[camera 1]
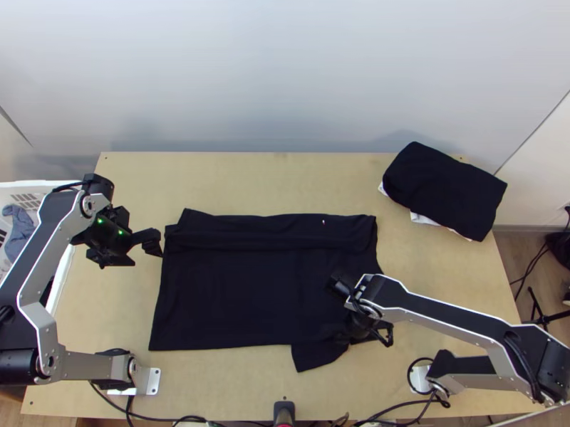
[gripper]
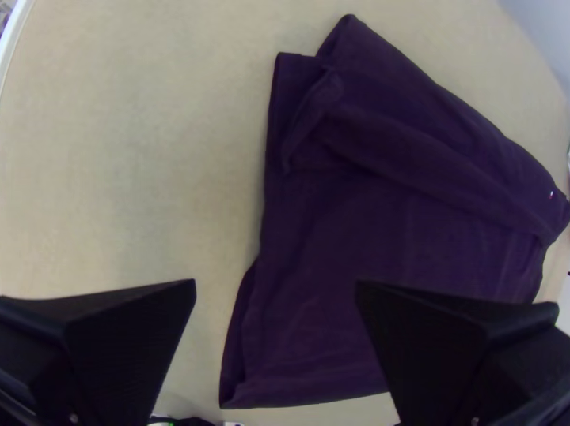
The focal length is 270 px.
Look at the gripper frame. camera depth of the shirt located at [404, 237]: 24 centimetres.
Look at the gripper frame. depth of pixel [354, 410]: 29 centimetres.
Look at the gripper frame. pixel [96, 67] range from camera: 15 centimetres.
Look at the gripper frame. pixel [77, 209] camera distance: 17 centimetres.
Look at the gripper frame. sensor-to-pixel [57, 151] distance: 16 centimetres.
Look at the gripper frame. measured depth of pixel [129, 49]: 16 centimetres.
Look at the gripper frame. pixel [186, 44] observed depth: 17 centimetres.
